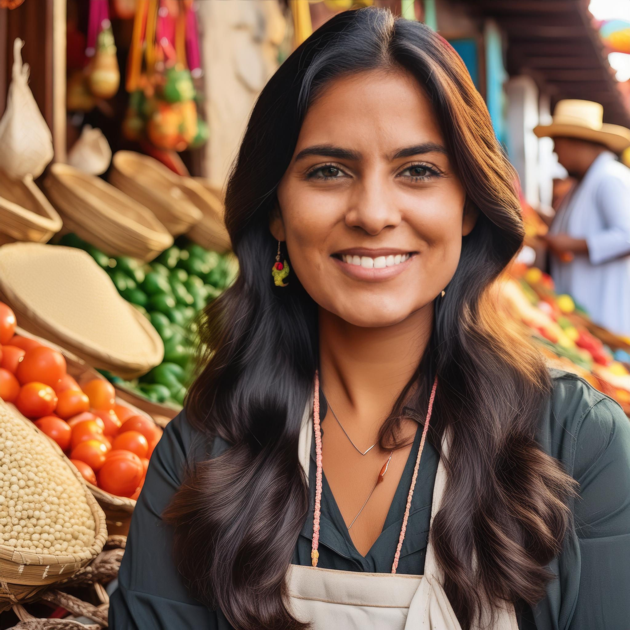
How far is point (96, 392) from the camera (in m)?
2.234
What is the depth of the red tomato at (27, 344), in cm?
218.2
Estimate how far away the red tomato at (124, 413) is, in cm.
229.5
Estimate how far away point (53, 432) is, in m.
1.946
